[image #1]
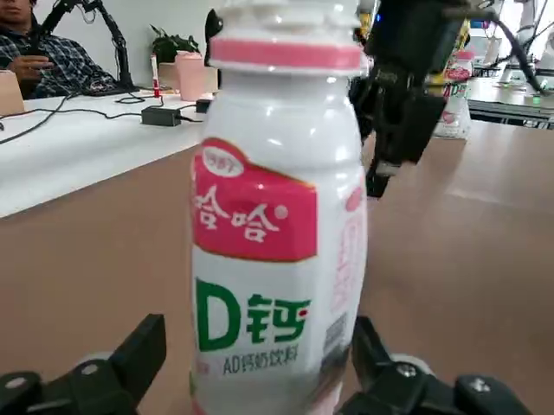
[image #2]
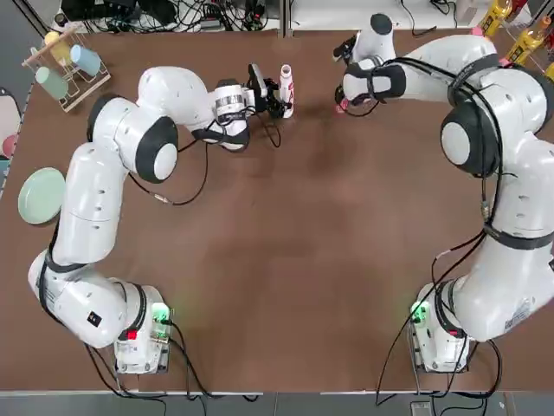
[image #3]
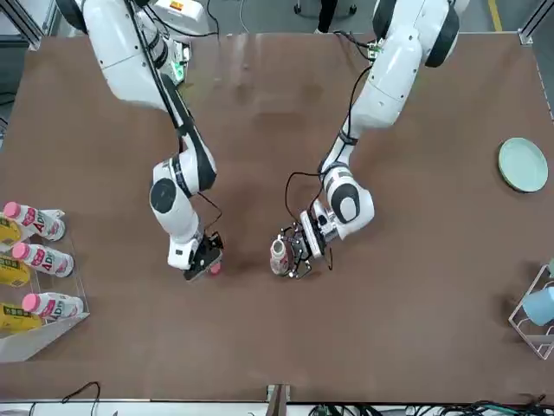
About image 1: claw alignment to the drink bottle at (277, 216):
Right by 1 centimetre, up by 6 centimetres.
